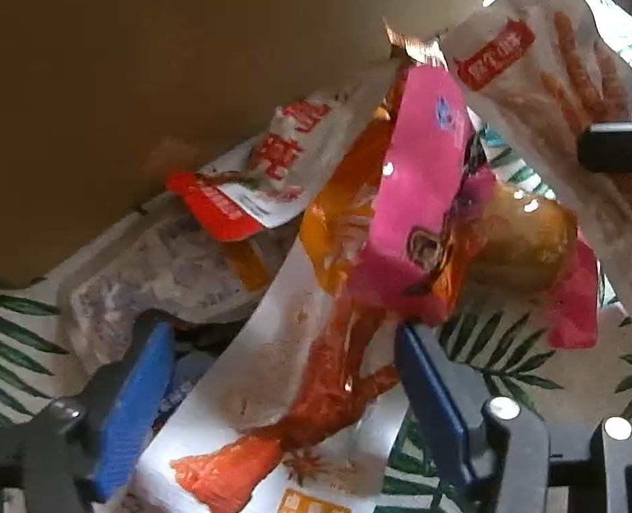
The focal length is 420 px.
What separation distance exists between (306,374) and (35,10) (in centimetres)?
13.1

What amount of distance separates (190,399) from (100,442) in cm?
6.0

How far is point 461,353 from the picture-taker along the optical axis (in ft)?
0.503

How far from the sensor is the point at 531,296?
0.528 feet

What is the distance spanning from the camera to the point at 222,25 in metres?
0.128

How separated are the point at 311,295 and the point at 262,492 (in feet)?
0.223

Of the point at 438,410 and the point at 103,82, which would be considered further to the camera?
the point at 103,82

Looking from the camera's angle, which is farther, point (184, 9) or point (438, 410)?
point (184, 9)

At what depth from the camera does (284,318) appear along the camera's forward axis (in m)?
0.131

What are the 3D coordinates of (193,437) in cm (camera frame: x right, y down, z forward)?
(-3.8, 5.9, 12.2)

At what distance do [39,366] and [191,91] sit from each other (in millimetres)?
129

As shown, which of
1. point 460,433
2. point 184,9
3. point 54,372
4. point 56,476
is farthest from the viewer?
point 54,372

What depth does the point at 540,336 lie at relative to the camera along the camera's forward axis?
15.5 centimetres

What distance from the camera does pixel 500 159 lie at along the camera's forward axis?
0.632ft

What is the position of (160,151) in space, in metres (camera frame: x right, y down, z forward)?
(-0.065, -0.043, 0.161)

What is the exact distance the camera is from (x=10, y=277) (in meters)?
0.146

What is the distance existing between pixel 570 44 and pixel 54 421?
0.625ft

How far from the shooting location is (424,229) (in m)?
0.115

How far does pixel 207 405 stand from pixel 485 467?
0.293ft

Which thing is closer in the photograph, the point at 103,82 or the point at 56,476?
the point at 56,476

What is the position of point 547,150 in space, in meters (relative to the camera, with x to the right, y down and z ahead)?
(0.088, -0.038, 0.136)

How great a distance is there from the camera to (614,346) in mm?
153

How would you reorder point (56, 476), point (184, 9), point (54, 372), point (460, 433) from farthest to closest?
point (54, 372)
point (184, 9)
point (460, 433)
point (56, 476)
